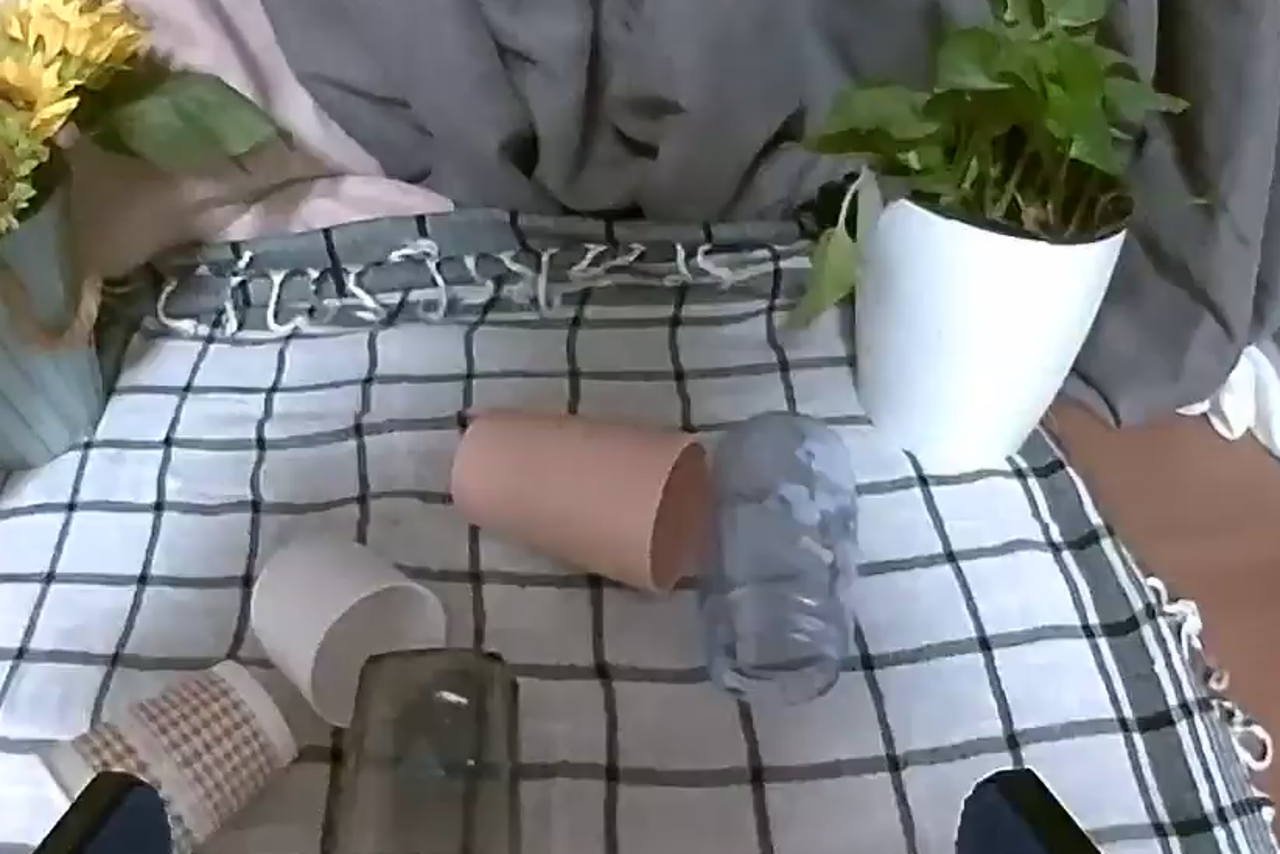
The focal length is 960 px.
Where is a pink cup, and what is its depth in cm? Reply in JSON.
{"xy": [584, 497], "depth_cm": 41.9}
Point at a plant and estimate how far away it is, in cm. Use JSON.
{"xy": [985, 305], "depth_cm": 41.3}
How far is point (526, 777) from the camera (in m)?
0.387
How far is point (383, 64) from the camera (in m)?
0.522
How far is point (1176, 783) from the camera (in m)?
0.351
